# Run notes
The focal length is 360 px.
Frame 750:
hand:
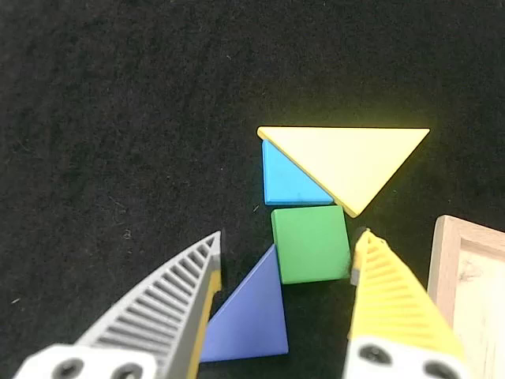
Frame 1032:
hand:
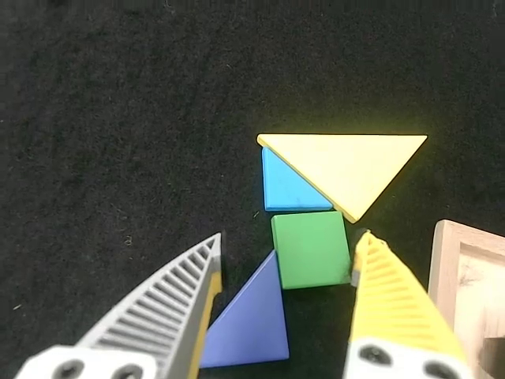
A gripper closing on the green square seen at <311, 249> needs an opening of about 1.4 inches.
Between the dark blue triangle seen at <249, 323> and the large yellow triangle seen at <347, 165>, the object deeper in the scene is the large yellow triangle.
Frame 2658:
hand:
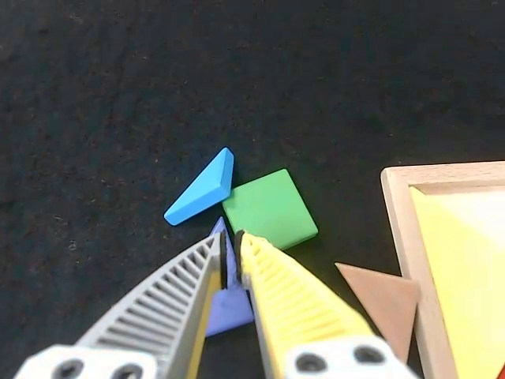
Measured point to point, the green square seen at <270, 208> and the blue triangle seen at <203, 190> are 1.3 inches apart.
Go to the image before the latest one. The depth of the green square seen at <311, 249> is 6.8 inches.
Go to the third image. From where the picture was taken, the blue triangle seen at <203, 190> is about 6.5 inches away.
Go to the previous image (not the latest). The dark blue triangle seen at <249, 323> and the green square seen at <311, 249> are 1.8 inches apart.
